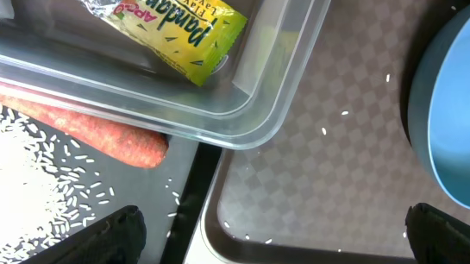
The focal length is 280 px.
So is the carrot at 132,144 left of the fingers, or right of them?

Should be left.

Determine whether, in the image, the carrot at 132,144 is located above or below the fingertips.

The carrot at 132,144 appears above the fingertips in the image.

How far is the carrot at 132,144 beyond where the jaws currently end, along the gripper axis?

7.8 centimeters or so.

